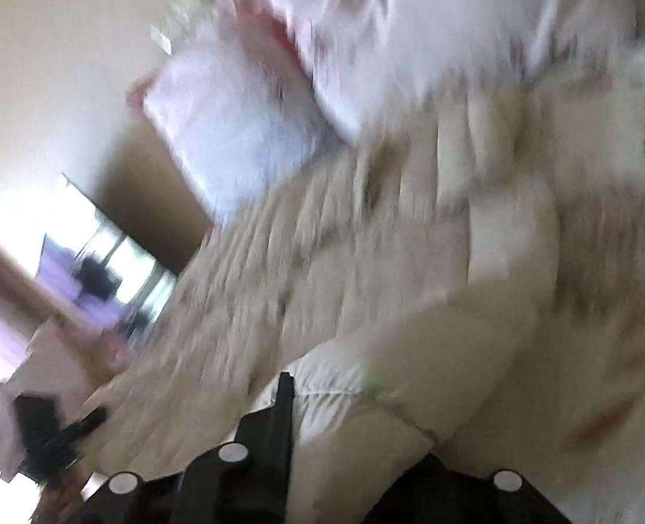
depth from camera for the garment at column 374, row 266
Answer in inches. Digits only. 12.0
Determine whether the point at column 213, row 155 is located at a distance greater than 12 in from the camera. yes
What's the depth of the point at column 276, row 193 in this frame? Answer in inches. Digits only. 24.3
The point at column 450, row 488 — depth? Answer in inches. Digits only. 2.4
